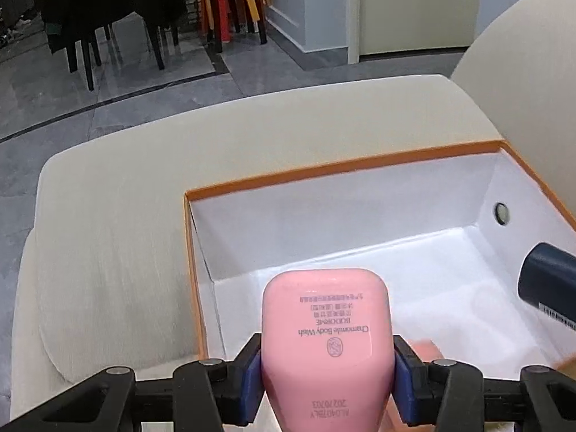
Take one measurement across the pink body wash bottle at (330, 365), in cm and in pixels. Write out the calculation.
True size: about 3.9 cm
Edges: (261, 365), (393, 365)
Size in pixels = 393 - 261 = 132 px
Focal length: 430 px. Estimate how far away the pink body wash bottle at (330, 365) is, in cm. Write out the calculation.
Distance = focal length * true size / size in pixels = 430 * 3.9 / 132 = 12.7 cm
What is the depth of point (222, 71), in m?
1.878
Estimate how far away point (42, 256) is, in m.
0.386
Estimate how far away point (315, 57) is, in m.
1.808
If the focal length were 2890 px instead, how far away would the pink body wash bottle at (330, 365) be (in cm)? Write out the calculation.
Distance = focal length * true size / size in pixels = 2890 * 3.9 / 132 = 85.4 cm
